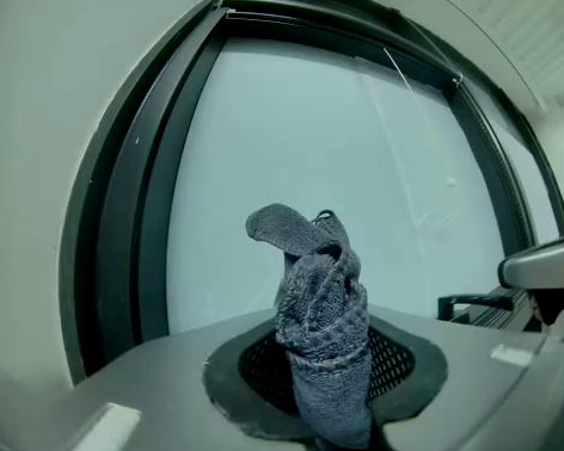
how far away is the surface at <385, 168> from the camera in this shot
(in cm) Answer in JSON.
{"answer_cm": 26.5}
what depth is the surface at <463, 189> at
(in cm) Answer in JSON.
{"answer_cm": 28.5}
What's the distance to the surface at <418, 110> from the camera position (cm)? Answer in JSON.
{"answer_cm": 30.7}
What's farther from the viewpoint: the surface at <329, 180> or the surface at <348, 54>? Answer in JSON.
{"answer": "surface at <348, 54>"}
